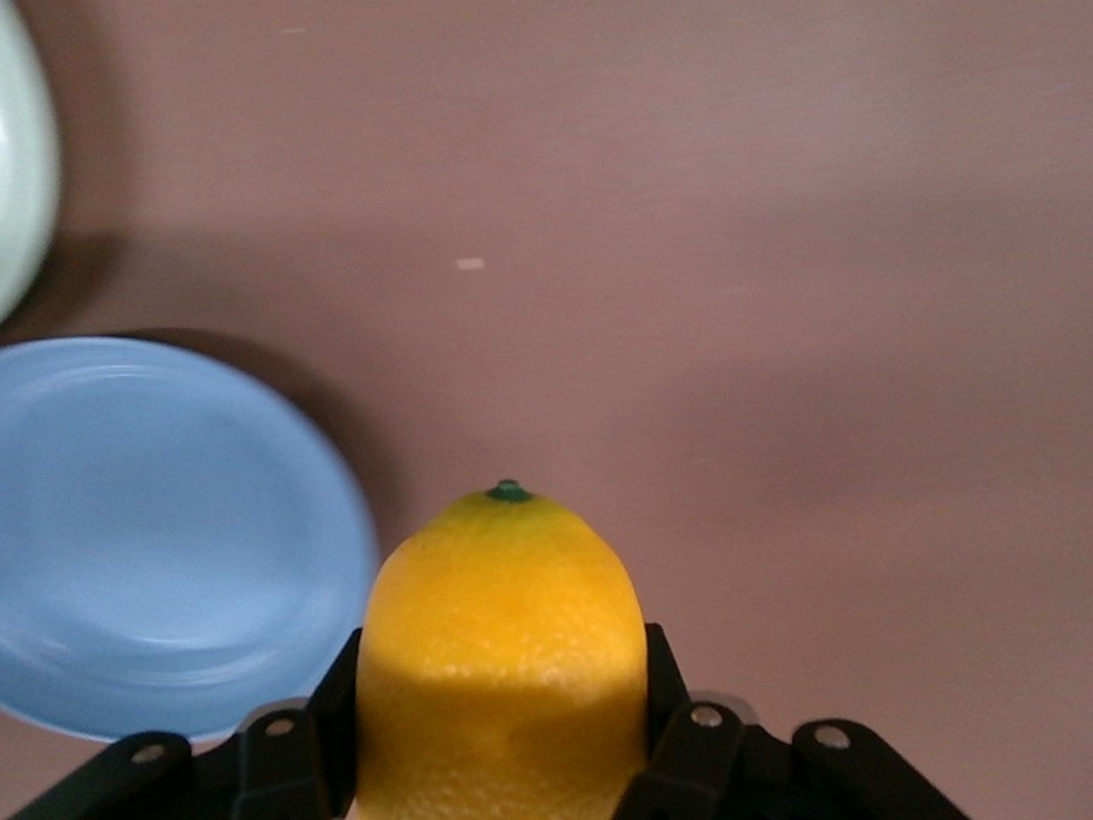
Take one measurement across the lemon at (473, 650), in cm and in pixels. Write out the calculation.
Real size ≈ 5.6 cm
Opposite edges: (361, 650), (644, 650)
Apparent size = 644 - 361 = 283 px
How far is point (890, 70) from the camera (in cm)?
27.4
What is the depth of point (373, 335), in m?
0.288
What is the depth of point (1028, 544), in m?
0.365
